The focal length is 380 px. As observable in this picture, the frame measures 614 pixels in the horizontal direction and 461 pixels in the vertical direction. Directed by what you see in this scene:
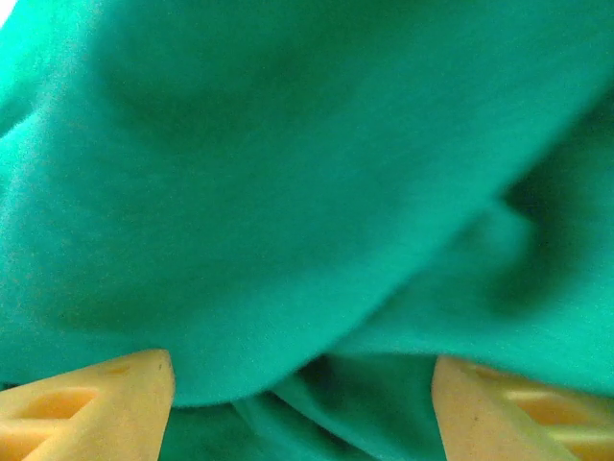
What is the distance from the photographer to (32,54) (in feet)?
0.59

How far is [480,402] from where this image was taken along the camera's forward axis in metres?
0.07

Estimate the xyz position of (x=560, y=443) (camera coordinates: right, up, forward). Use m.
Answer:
(0.040, -0.032, 0.057)

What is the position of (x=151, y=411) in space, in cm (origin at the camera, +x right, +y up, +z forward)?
(-3.3, -3.9, 8.2)

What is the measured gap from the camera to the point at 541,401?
7.1 centimetres

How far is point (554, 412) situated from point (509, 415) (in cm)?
1.5

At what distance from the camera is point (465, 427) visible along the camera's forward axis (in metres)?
0.08

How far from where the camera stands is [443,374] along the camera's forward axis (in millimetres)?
88

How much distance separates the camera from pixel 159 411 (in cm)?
8.7

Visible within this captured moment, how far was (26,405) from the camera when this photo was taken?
66 millimetres

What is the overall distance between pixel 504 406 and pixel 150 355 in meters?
0.07

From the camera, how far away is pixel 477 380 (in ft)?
0.25

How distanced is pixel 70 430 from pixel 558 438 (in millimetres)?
76
